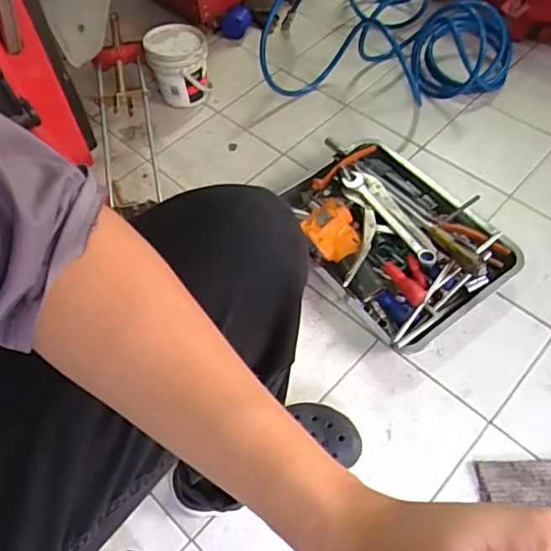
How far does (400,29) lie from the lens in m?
1.27

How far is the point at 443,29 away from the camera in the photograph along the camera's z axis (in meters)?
1.17

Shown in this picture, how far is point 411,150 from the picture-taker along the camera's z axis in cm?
105.4

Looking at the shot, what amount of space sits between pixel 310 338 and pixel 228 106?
1.945 feet

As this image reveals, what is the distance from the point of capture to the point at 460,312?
797 mm

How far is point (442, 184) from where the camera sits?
3.306ft

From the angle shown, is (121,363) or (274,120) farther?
(274,120)

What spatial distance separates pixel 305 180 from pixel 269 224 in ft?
2.06

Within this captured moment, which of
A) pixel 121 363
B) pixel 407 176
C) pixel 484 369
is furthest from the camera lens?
pixel 407 176

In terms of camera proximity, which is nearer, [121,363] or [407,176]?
[121,363]

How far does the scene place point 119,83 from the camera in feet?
3.36

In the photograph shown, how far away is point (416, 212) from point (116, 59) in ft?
2.23

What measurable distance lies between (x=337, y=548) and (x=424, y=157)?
0.96 m

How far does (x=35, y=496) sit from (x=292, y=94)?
1.02 m

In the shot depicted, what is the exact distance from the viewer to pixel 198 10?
1.16 m

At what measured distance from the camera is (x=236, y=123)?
3.650 ft

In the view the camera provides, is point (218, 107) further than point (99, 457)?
Yes

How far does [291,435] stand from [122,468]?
173mm

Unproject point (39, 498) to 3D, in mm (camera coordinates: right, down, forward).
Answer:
(-146, 138, 320)

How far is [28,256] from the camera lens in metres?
0.23

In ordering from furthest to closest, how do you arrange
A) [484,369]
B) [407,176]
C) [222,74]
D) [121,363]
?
[222,74] → [407,176] → [484,369] → [121,363]

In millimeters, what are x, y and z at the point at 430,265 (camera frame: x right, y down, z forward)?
(245, -17, 818)

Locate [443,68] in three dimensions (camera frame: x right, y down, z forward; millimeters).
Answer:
(396, -489, 1220)
